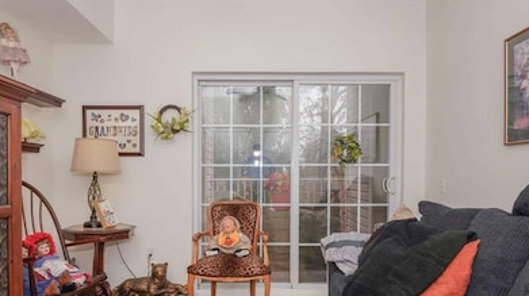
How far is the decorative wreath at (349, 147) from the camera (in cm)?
339.1
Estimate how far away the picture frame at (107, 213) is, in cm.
303.9
